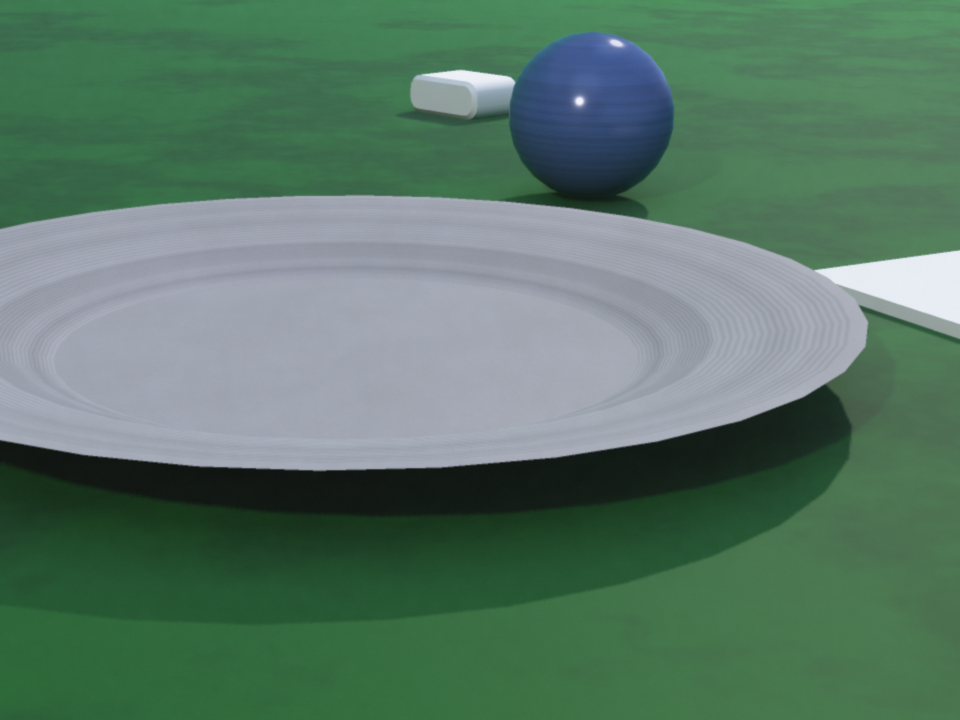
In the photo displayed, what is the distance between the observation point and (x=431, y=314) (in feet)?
1.300

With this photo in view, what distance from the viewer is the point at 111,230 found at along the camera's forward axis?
43.2 centimetres

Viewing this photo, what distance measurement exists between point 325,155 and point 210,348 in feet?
0.843

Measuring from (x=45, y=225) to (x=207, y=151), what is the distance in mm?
195

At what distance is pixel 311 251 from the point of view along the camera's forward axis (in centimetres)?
43.6

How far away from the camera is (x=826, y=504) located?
0.297m

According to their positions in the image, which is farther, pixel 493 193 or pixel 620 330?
pixel 493 193

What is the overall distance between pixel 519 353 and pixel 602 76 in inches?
6.85

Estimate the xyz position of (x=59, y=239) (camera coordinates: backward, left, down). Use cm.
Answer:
(-42.1, 10.1, -2.9)

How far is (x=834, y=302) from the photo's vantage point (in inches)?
14.48

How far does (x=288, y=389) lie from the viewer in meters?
0.341

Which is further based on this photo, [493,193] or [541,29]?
[541,29]

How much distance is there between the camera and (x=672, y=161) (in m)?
0.614

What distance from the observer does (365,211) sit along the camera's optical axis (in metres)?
0.457

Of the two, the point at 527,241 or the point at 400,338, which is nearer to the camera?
the point at 400,338

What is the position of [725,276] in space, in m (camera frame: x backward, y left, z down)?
(-0.399, -0.056, -0.019)

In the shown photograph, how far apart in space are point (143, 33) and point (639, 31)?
287 mm
